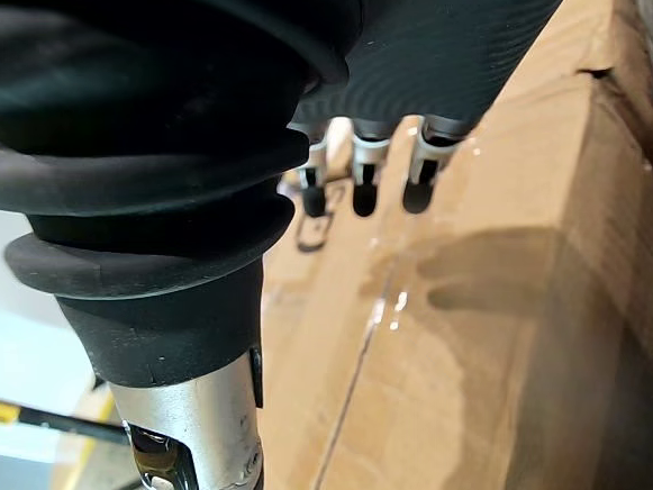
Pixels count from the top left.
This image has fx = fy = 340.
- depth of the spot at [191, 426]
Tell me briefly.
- About 7.8 cm.
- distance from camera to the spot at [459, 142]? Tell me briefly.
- 12.1 cm, roughly.
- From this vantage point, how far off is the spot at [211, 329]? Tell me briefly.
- About 7.0 cm.
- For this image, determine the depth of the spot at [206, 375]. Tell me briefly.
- Close to 7.4 cm.
